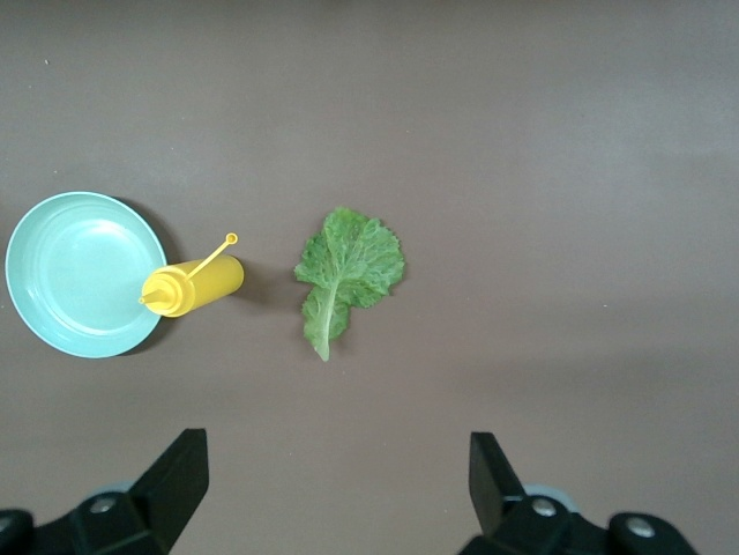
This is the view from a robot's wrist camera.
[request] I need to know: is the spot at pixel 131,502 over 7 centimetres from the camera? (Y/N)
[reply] Y.
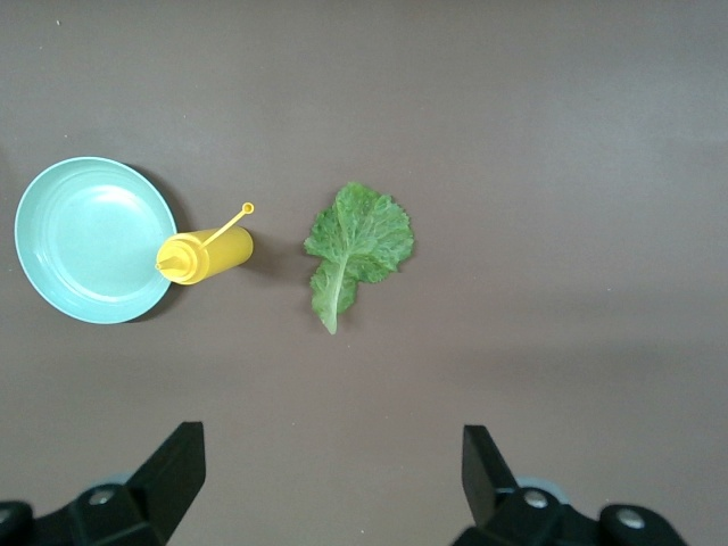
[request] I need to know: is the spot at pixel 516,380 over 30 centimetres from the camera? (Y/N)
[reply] Y.
